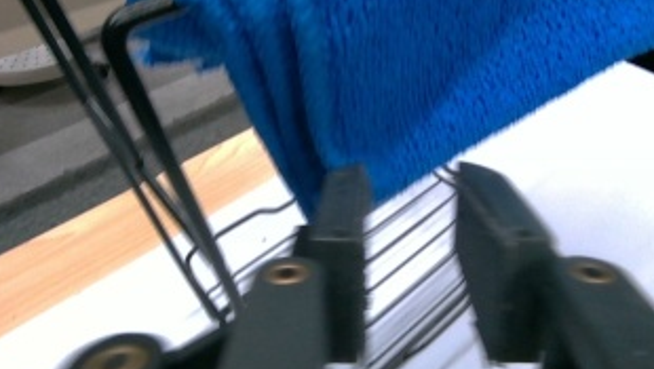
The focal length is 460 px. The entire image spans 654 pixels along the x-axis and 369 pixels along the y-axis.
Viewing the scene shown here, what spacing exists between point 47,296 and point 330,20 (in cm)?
35.1

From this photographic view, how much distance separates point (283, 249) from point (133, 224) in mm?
142

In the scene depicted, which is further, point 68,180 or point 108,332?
point 68,180

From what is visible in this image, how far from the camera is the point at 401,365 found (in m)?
0.293

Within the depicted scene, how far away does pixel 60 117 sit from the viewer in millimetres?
1475

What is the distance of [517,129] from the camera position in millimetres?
446

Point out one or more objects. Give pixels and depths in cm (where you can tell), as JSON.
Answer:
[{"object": "blue cloth", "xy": [410, 49], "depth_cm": 12.7}, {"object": "wire rack", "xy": [155, 163]}]

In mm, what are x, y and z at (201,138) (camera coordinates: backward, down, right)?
(-1379, -138, -368)

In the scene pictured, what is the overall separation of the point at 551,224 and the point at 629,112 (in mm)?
198

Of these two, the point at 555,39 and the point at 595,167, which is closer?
the point at 555,39

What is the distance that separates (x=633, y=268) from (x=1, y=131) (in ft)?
5.441

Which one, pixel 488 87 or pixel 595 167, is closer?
pixel 488 87

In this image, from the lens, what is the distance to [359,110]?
0.130m

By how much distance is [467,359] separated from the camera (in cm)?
29.3

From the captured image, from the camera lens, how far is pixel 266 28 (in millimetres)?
112

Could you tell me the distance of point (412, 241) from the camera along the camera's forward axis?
36.0 centimetres

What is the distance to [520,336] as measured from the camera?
78 millimetres

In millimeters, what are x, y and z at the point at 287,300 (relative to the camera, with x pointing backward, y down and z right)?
(-65, 16, -5)
